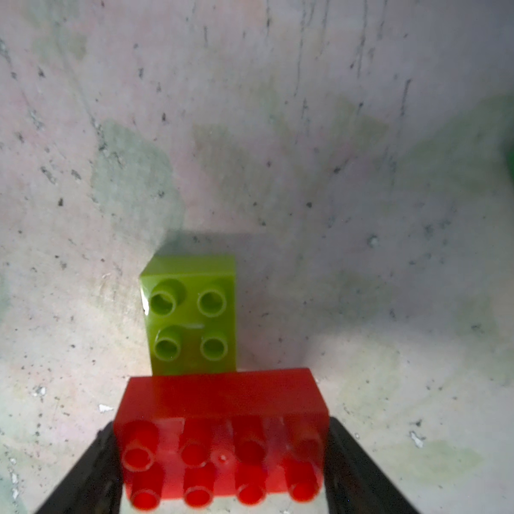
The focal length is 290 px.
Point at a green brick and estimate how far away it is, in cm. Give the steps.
Position in the image: (186, 284)
Edges: (144, 315), (235, 314)
Apparent size = √((235 - 144)² + (315 - 314)²) = 91 px
Physical size ≈ 2.8 cm
Distance = focal length · physical size / apparent size = 290 · 2.8 / 91 = 8.9 cm
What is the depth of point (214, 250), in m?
0.111
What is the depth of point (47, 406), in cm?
14.0
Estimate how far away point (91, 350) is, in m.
0.128
